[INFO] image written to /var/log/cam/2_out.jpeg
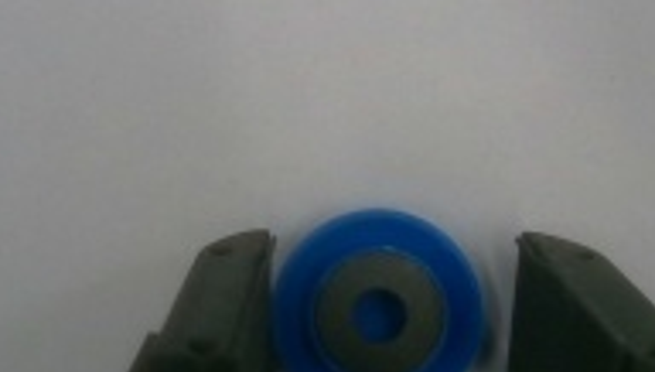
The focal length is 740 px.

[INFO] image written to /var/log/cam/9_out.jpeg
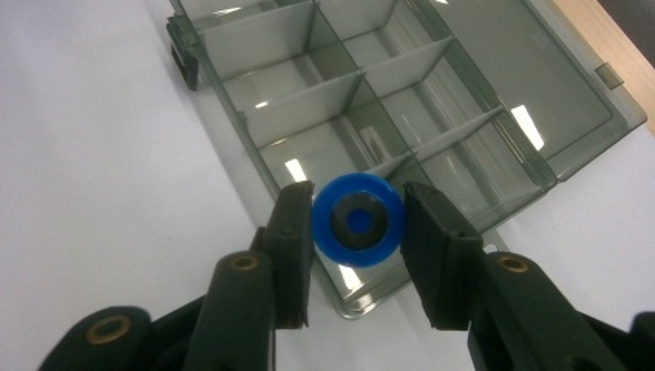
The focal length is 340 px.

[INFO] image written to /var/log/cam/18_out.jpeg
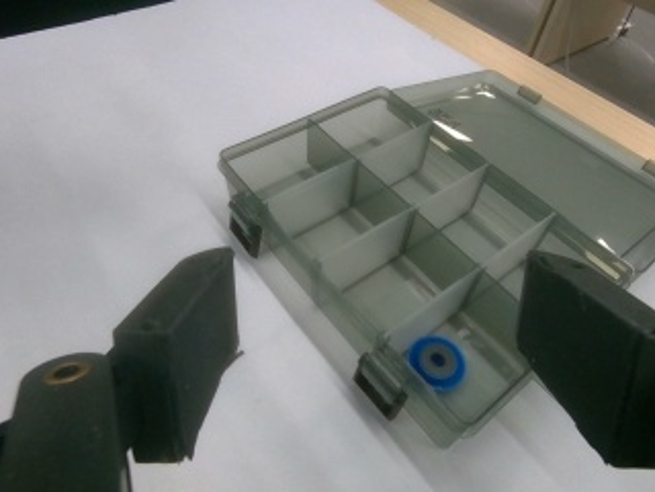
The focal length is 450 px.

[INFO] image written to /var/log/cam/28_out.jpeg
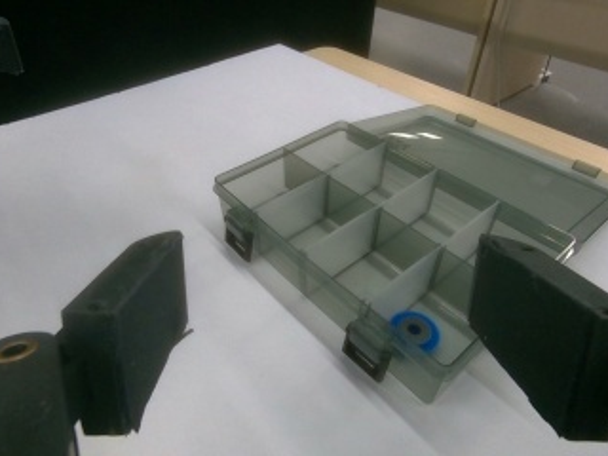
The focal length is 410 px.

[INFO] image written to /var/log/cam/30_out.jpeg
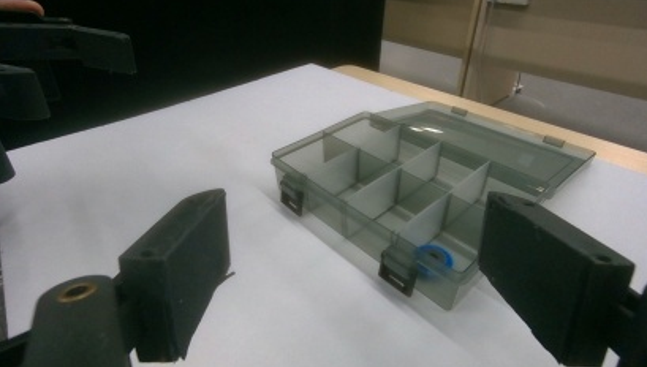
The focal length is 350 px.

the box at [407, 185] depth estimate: 29 cm
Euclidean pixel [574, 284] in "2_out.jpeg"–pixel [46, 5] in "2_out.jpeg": 9 cm
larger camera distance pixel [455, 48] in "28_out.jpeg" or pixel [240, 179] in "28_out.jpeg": pixel [455, 48] in "28_out.jpeg"
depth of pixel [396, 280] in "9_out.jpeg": 15 cm
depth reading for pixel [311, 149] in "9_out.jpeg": 19 cm
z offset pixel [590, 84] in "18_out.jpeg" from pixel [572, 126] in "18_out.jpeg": 129 cm
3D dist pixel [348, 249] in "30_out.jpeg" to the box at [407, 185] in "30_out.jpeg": 7 cm
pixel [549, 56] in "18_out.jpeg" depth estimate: 165 cm
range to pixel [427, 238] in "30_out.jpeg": 27 cm
